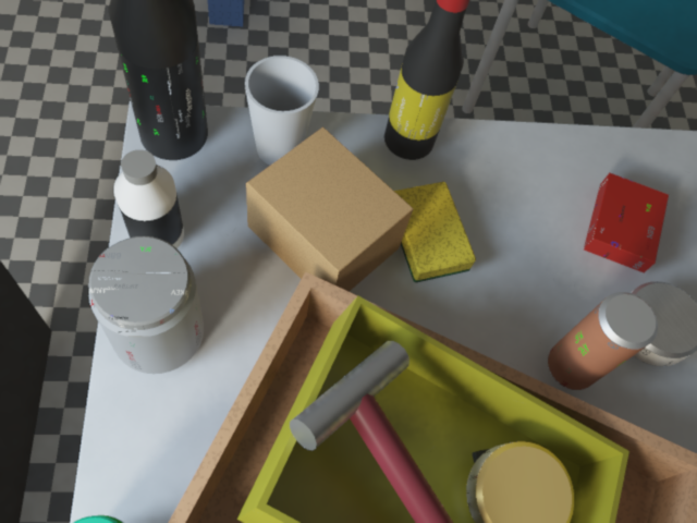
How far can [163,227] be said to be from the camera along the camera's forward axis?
0.701m

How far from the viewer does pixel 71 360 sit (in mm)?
1491

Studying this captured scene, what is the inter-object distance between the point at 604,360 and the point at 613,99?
1497 mm

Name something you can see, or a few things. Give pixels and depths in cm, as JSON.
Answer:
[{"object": "can", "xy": [602, 340], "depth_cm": 63.1}, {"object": "box", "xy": [326, 213], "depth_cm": 69.3}, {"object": "hammer", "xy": [373, 428], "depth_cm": 54.6}, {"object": "jar", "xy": [147, 304], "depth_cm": 59.2}]

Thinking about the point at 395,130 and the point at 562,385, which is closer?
the point at 562,385

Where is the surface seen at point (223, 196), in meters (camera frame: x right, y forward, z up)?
(-0.136, 0.790, 0.071)

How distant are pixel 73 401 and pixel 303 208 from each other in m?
0.974

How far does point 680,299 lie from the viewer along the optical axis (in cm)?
75.5

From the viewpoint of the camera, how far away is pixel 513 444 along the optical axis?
0.612m

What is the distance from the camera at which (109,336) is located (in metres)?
0.625

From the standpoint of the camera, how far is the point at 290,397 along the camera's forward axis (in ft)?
2.287

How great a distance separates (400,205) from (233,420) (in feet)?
0.844

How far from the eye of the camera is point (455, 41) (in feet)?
2.269

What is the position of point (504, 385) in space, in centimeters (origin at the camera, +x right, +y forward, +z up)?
(13.2, 61.5, -10.5)

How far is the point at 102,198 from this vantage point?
1662 millimetres

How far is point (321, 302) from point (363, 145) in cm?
23.3

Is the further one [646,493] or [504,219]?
[504,219]
